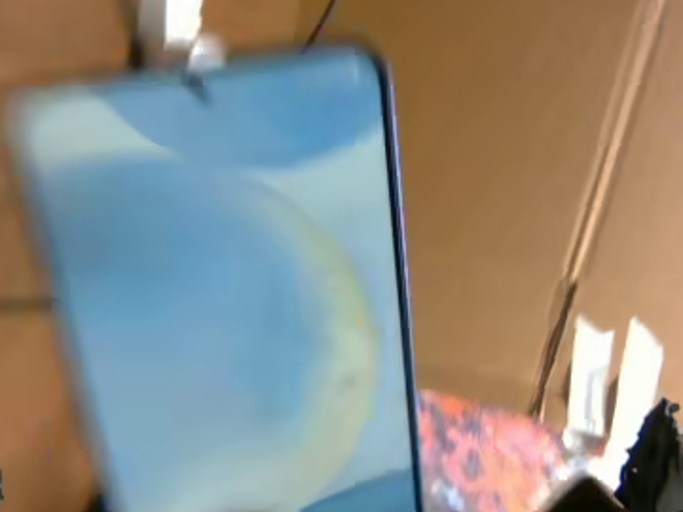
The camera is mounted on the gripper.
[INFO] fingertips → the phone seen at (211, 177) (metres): 0.07
